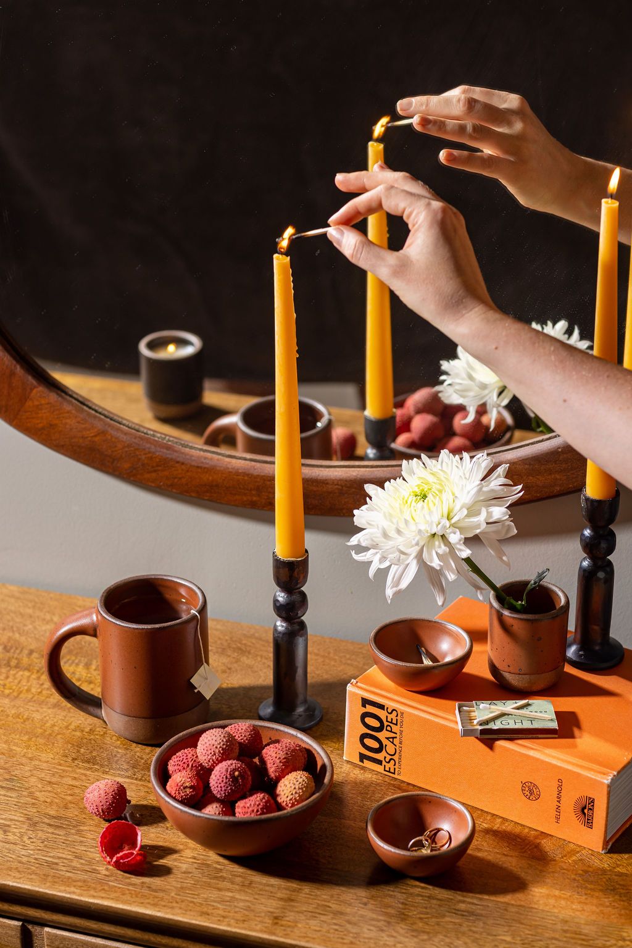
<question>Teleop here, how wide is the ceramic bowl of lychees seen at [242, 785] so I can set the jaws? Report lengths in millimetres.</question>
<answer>128</answer>
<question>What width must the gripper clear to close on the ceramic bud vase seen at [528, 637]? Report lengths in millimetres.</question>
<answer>59</answer>
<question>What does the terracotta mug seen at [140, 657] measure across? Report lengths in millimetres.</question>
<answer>122</answer>
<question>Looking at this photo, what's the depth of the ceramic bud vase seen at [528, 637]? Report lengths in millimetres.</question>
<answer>1159</answer>
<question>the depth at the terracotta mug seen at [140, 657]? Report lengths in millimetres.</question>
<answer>1204</answer>
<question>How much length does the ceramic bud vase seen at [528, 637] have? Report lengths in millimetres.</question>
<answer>83</answer>
